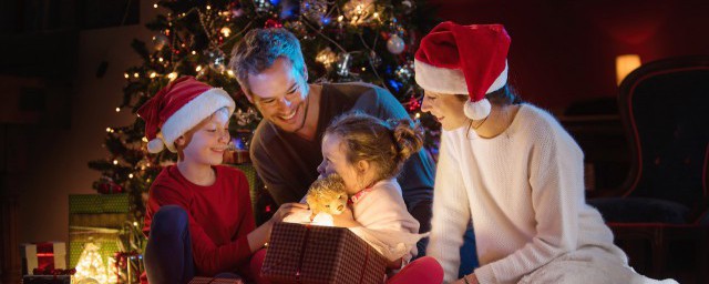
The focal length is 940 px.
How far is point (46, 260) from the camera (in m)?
4.055
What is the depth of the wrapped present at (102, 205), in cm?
417.6
